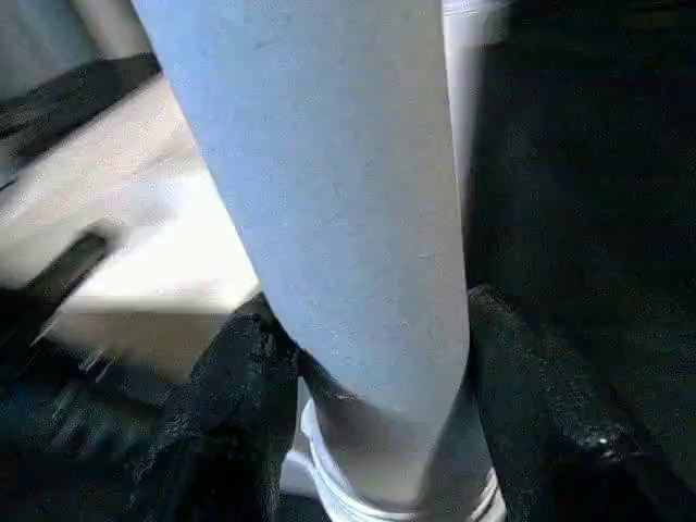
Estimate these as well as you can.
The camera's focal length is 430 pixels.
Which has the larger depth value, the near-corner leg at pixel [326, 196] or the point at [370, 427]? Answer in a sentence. The point at [370, 427] is further.
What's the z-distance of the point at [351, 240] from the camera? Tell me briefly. 2.5 inches from the camera.
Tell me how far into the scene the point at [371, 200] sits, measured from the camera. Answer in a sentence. It's about 2.4 inches away.
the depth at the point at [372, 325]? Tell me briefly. Roughly 2.8 inches from the viewpoint.
